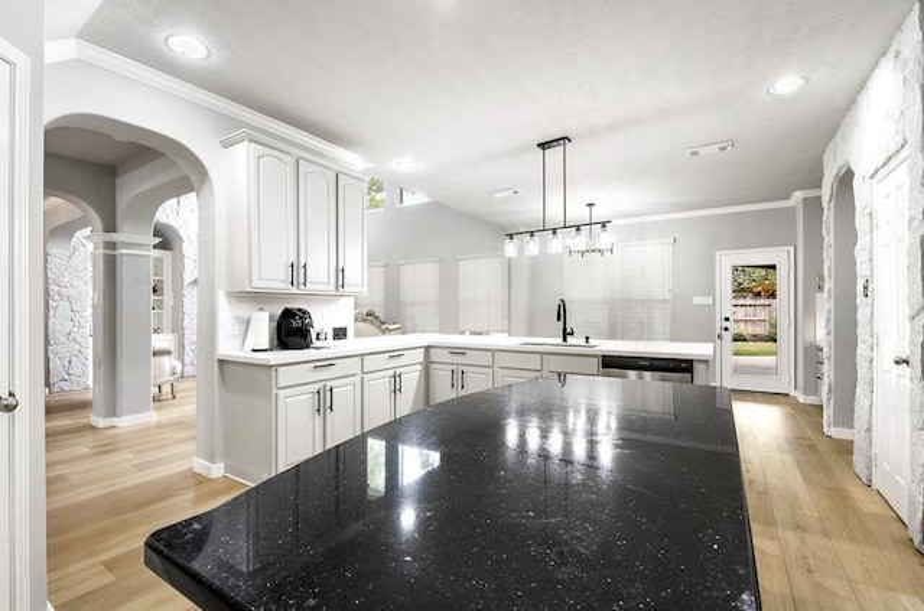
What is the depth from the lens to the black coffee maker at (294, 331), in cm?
335.7
